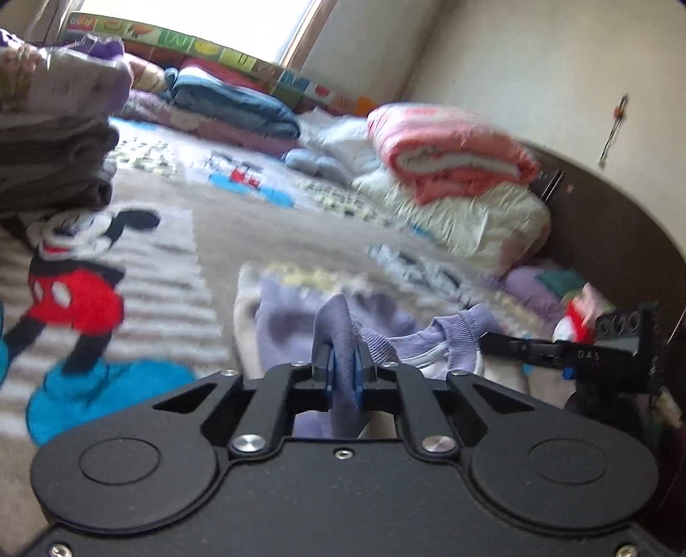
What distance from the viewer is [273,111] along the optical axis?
1125 millimetres

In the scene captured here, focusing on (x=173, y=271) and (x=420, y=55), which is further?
(x=420, y=55)

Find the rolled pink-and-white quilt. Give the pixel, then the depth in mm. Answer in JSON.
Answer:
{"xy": [450, 150], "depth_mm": 943}

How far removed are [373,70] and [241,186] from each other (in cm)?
154.0

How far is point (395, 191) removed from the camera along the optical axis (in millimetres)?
1028

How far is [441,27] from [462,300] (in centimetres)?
203.8

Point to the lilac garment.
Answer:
[296, 309]

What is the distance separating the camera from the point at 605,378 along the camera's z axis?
18.4 centimetres

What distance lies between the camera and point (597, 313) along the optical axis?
1.490 ft

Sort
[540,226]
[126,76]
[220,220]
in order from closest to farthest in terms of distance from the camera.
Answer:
[126,76] < [220,220] < [540,226]

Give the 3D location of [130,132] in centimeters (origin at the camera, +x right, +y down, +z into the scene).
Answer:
(-57.5, -38.7, 65.2)

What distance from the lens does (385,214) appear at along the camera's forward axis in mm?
960

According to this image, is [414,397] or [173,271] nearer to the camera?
[414,397]

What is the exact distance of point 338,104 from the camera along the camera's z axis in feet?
5.387

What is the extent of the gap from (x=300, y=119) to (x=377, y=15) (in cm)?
87.3

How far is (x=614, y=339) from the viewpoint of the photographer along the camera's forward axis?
0.741ft

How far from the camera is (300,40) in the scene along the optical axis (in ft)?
4.439

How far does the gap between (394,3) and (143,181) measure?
1925mm

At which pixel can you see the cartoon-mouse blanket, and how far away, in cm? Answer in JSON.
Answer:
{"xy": [180, 240], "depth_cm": 31.4}

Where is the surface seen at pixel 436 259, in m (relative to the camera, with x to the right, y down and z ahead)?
(0.214, -0.039, 0.734)
